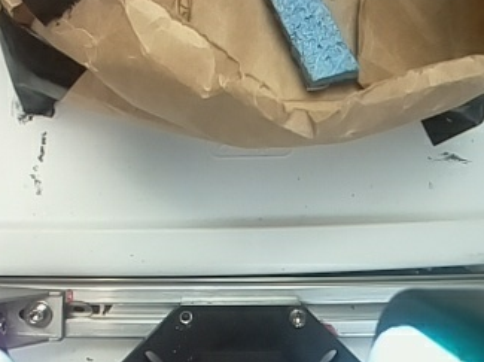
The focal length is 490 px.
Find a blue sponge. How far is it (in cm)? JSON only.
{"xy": [325, 58], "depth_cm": 26.8}
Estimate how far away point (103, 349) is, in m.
0.281
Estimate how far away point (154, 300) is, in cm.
28.2
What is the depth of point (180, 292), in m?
0.282
